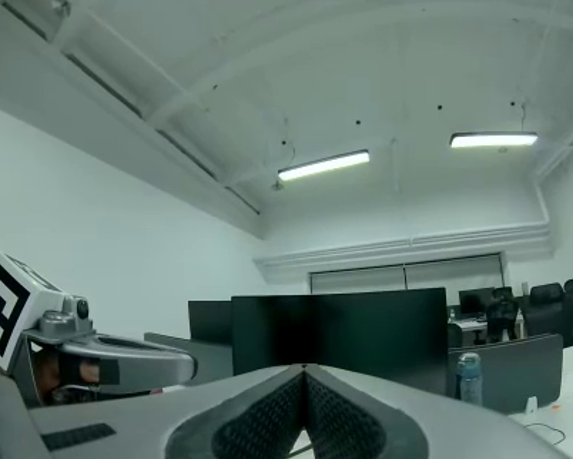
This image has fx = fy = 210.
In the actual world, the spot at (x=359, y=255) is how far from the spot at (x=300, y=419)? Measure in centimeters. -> 359 centimeters
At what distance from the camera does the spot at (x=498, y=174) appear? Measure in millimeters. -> 2680 millimeters
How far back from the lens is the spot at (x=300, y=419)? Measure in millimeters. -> 81 millimeters
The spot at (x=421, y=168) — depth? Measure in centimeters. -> 333 centimeters
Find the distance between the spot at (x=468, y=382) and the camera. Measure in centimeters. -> 37 centimeters
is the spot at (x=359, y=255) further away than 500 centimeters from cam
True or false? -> False
